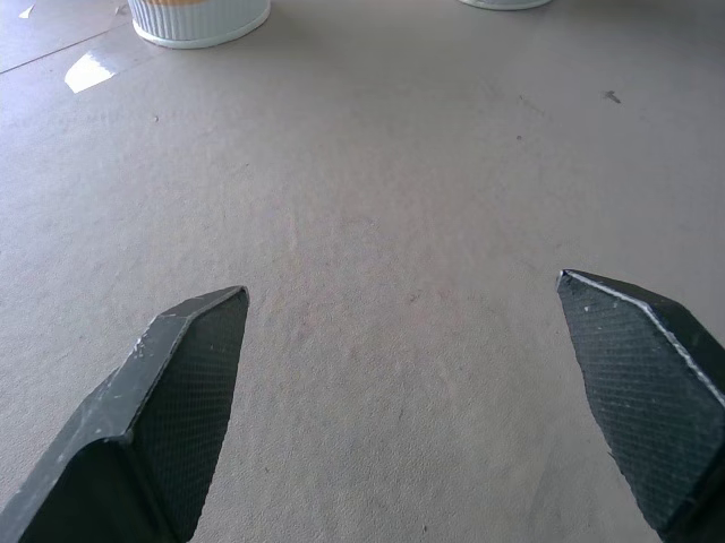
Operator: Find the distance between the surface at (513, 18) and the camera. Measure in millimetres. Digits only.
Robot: 234
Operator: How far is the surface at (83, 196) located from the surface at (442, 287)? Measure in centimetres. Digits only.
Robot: 13.6
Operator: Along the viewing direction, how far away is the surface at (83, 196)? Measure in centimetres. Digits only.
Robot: 16.4
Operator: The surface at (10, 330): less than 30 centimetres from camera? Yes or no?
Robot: Yes
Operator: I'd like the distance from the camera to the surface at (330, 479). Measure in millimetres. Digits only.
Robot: 111
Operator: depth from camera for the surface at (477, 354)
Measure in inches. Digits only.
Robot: 5.1
